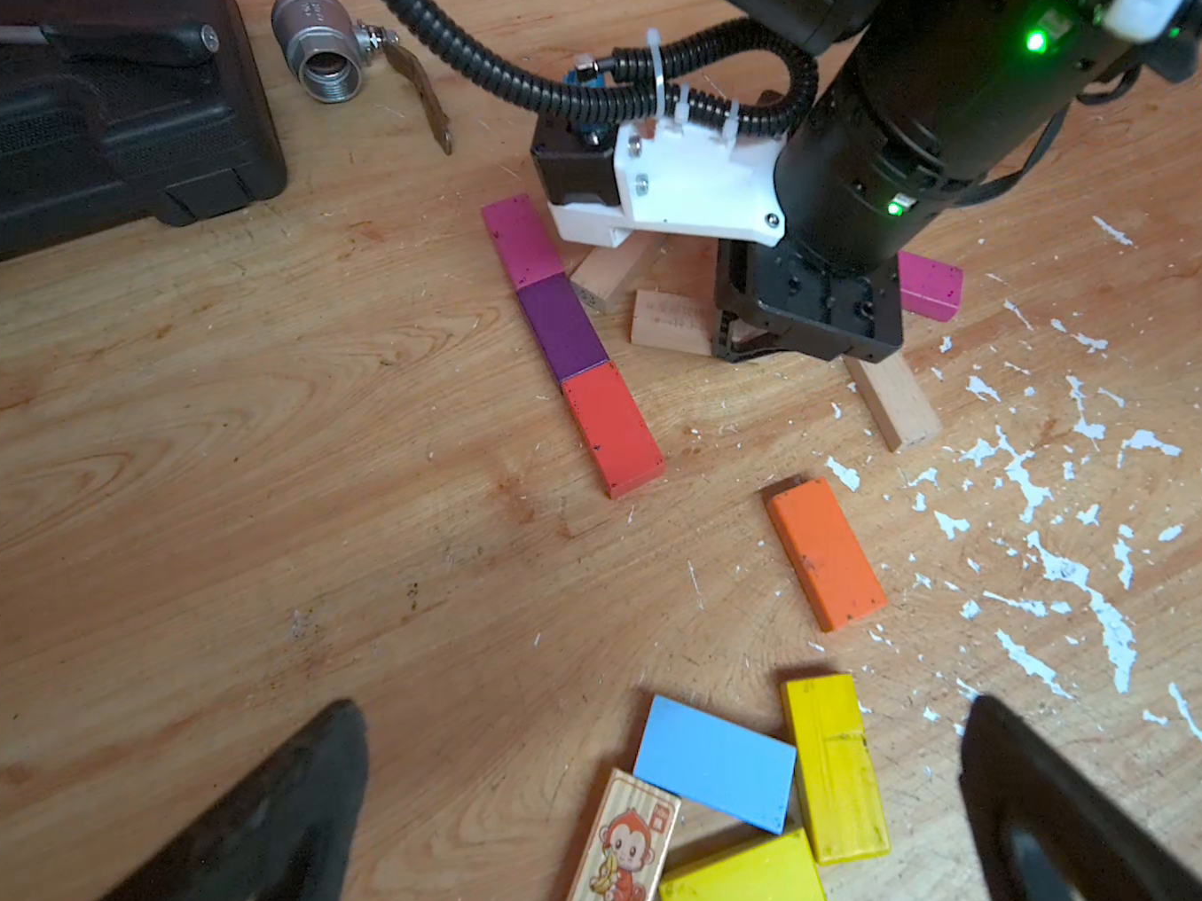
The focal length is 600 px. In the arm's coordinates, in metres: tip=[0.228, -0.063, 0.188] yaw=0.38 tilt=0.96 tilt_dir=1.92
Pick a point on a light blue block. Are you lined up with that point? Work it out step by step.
Light blue block: pixel (714, 761)
Where the gripper would land if it went straight down: (646, 731)
Error right in the picture ≈ 0.026 m
Error up in the picture ≈ -0.009 m
Picture right, in the arm's axes = (cos(yaw), sin(yaw)) = (cos(0.38), sin(0.38)) = (0.929, 0.371)
Picture up, in the arm's axes = (-sin(yaw), cos(yaw)) = (-0.371, 0.929)
Move = error right · picture right + error up · picture up = 0.026 · (0.929, 0.371) + (-0.009) · (-0.371, 0.929) = (0.027, 0.001) m
Target = tip + move = (0.228, -0.063) + (0.027, 0.001) = (0.255, -0.062) m
Length of the move = √(0.027² + 0.001²) = 0.027 m
Lined up (within 0.02 m)? 0.027 ≥ 0.02, so no
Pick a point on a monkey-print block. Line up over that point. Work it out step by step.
Monkey-print block: pixel (619, 857)
Where the gripper would land if it went straight down: (646, 731)
Error right in the picture ≈ -0.010 m
Error up in the picture ≈ -0.038 m
Picture right, in the arm's axes = (cos(yaw), sin(yaw)) = (cos(0.38), sin(0.38)) = (0.929, 0.371)
Picture up, in the arm's axes = (-sin(yaw), cos(yaw)) = (-0.371, 0.929)
Move = error right · picture right + error up · picture up = -0.010 · (0.929, 0.371) + (-0.038) · (-0.371, 0.929) = (0.005, -0.039) m
Target = tip + move = (0.228, -0.063) + (0.005, -0.039) = (0.233, -0.102) m
Length of the move = √(0.005² + (-0.039)²) = 0.039 m
Lined up before the move (within 0.02 m)? 0.039 ≥ 0.02, so no
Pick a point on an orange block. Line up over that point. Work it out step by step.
Orange block: pixel (825, 552)
Where the gripper would land if it went straight down: (646, 731)
Error right in the picture ≈ 0.081 m
Error up in the picture ≈ 0.067 m
Picture right, in the arm's axes = (cos(yaw), sin(yaw)) = (cos(0.38), sin(0.38)) = (0.929, 0.371)
Picture up, in the arm's axes = (-sin(yaw), cos(yaw)) = (-0.371, 0.929)
Move = error right · picture right + error up · picture up = 0.081 · (0.929, 0.371) + 0.067 · (-0.371, 0.929) = (0.050, 0.092) m
Target = tip + move = (0.228, -0.063) + (0.050, 0.092) = (0.278, 0.029) m
Length of the move = √(0.050² + 0.092²) = 0.105 m
Lined up before the move (within 0.02 m)? 0.105 ≥ 0.02, so no
